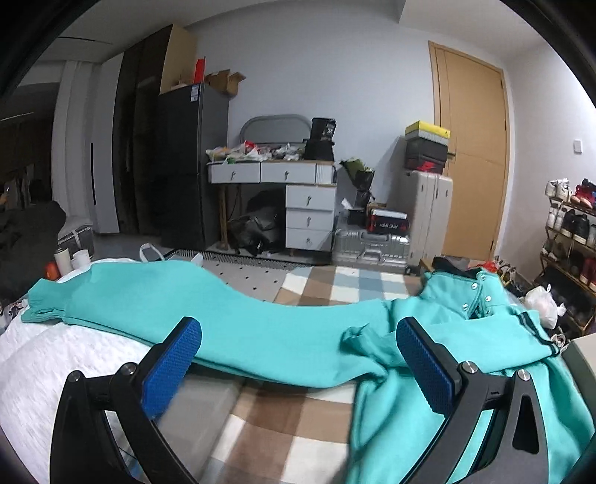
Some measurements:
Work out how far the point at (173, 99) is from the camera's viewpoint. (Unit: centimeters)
Approximately 120.2 cm.
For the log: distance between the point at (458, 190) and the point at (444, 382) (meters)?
Approximately 2.017 m.
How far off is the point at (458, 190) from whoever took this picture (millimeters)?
Approximately 1516 mm.
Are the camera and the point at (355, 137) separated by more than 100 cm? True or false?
True.
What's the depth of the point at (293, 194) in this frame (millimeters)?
Approximately 1364 mm.
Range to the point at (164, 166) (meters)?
Approximately 1.414 m.
